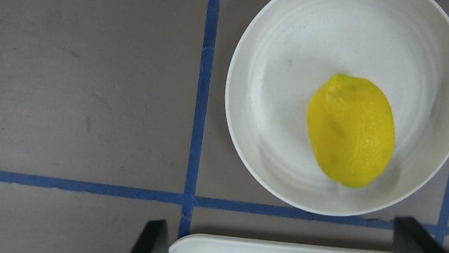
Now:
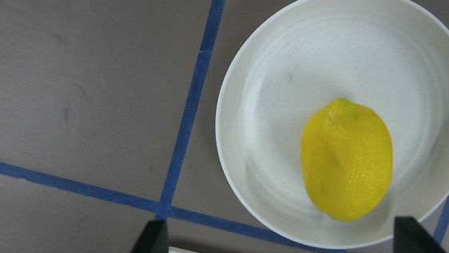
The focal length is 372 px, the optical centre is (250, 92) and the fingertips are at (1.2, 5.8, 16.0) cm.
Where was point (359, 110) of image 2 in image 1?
[356, 82]
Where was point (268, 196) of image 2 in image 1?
[284, 175]
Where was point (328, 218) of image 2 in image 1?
[342, 187]
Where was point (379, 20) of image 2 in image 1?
out of view
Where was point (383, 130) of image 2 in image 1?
[381, 97]
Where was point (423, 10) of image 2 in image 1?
out of view
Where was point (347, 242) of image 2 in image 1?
[362, 208]
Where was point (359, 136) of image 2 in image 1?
[359, 105]
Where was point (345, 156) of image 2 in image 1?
[348, 125]
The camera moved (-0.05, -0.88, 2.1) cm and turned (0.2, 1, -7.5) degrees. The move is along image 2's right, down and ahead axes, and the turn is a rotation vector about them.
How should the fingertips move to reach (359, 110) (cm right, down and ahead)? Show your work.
In image 1: (356, 82)
Lens distortion: small
With the camera's turn undone = (356, 82) rotated by (-0.2, -1, 7.5) degrees = (349, 97)
Disparity in y = 97 - 110 = -13 px
Pixels from centre = 97 - 92 = 5 px
Depth = (focal length × move down - pixels from centre × move ahead) / disparity = (372 × (-0.88) - 5 × 2.1) / (-13) = (-327.36 - 10.5) / (-13) = -337.86 / (-13) = 26.0 cm
Right of the camera = (x - centre x) × depth / focal length = (359 - 250) × 26.0 / 372 = 7.6 cm
Down from the camera = (y - centre y) × depth / focal length = (110 - 92) × 26.0 / 372 = 1.3 cm
From the fingertips = (right, down, depth) - fingertips = (7.6, 1.3, 26.0) - (1.2, 5.8, 16.0) = (6.4, -4.5, 10.0) cm
Between the fingers? no
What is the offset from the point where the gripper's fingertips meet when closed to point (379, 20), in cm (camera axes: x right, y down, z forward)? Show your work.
In image 1: out of view, so can't triangulate
Depth ≈ 28.3 cm
Right of the camera = (x - centre x) × depth / focal length = (379 - 250) × 28.3 / 372 = 9.8 cm
Down from the camera = (y - centre y) × depth / focal length = (20 - 92) × 28.3 / 372 = -5.5 cm
From the fingertips = (right, down, depth) - fingertips = (9.8, -5.5, 28.3) - (1.2, 5.8, 16.0) = (8.6, -11.3, 12.3) cm
Between the fingers? no
